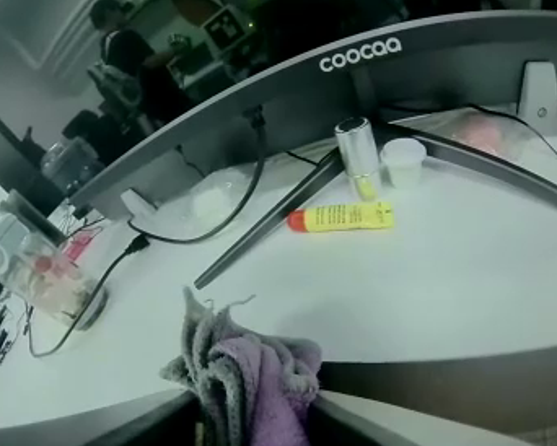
[INFO] farther from lens, the cloth at (256,428) or pixel (352,271): pixel (352,271)
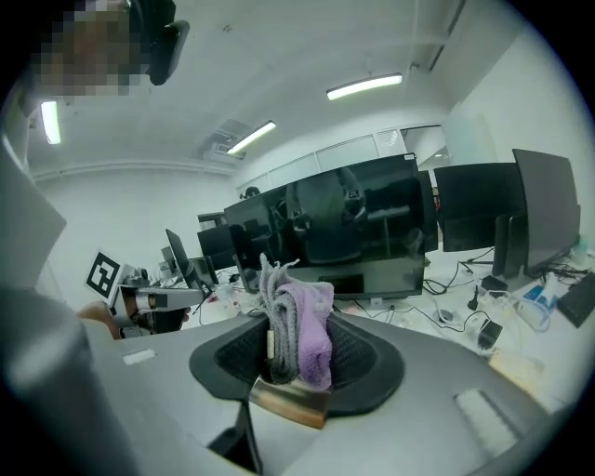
[INFO] farther from lens, the cloth at (303,324) or pixel (205,170): pixel (205,170)
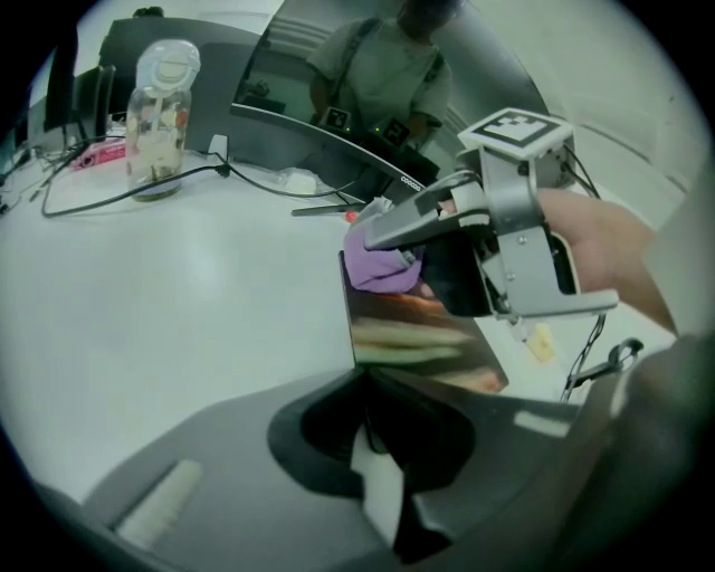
[INFO] farther from lens, pixel (373,184) or the cloth at (380,265): pixel (373,184)
